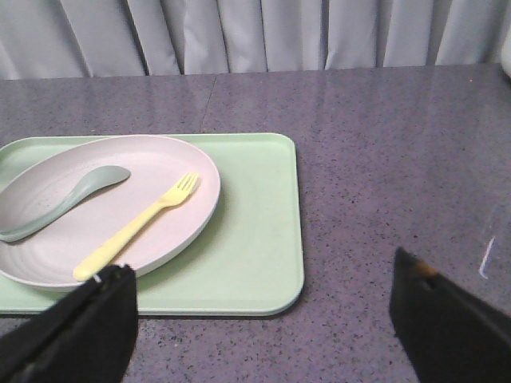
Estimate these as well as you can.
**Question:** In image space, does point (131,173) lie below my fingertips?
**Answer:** No.

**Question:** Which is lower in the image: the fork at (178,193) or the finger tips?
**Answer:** In the image, the finger tips appear lower than the fork at (178,193).

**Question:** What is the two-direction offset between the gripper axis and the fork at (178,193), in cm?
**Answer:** Aligning the claw with the fork at (178,193) in the gripper frame takes 8.6 cm left and 9.0 cm down.

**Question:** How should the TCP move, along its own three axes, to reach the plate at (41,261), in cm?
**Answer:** Move the gripper 19.6 cm left, 12.2 cm down and 21.2 cm forward.

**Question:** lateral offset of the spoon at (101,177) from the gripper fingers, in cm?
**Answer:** I'd say 17.0 cm left.

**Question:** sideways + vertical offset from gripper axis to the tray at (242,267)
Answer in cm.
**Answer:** To center the tray at (242,267) on the tool axis, the gripper moves 1.4 cm left and 12.0 cm down.

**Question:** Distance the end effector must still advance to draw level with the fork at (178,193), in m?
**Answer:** Estimated 0.296 m.

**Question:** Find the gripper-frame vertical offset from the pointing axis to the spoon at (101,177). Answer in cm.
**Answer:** You'd move 7.5 cm down.

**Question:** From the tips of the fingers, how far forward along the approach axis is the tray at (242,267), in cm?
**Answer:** Roughly 19.8 cm.

